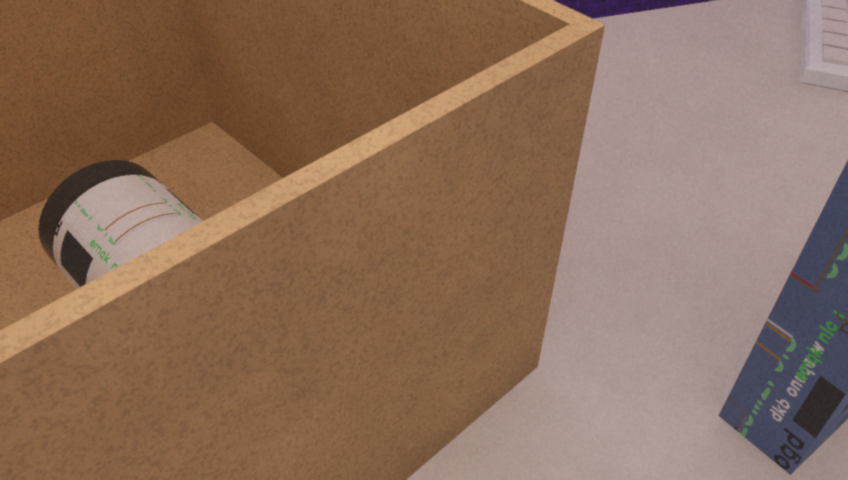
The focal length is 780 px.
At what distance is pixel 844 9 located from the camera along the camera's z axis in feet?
1.834

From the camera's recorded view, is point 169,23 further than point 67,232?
Yes

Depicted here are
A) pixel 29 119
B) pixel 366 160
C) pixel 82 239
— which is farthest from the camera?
pixel 29 119

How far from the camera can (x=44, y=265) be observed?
1.269 ft

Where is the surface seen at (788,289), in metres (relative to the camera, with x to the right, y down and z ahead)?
(0.128, 0.017, 0.274)

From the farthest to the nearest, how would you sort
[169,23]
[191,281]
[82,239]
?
[169,23] → [82,239] → [191,281]

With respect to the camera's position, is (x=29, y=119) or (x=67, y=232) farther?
(x=29, y=119)

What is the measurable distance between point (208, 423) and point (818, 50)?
19.20 inches

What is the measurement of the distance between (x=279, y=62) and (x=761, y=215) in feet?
0.880

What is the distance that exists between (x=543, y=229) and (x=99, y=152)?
272 mm

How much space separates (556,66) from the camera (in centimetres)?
22.5

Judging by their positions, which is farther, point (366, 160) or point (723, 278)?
point (723, 278)

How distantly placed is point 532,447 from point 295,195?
0.190 meters

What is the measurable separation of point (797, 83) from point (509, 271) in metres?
0.346

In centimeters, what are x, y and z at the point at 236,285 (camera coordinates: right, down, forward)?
(-4.2, 1.0, 17.6)

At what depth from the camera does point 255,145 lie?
444mm

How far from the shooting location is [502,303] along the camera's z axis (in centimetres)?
28.6

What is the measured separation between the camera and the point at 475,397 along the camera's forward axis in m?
0.317

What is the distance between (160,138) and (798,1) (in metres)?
0.482

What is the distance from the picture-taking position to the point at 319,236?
0.188m

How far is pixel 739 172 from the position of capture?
0.452 meters

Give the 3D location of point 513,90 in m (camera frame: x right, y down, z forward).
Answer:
(0.025, -0.041, 0.215)

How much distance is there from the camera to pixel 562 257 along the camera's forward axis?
0.401 m
